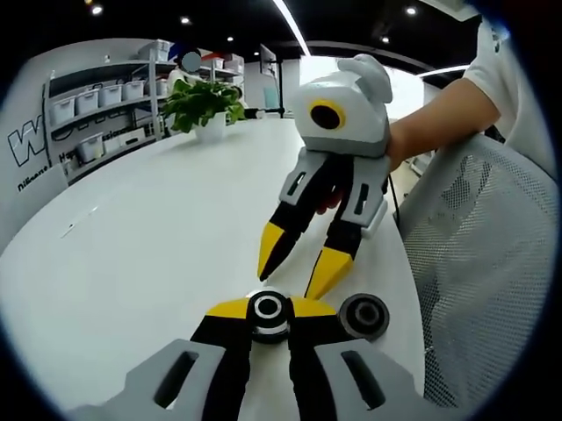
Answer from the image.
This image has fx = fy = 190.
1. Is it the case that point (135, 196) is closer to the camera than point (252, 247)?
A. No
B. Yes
A
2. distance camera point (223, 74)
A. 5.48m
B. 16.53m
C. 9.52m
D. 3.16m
D
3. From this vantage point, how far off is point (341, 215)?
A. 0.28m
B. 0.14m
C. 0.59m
B
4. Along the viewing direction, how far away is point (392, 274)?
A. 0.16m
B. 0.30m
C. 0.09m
A
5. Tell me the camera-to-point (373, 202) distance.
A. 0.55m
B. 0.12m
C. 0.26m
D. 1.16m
B
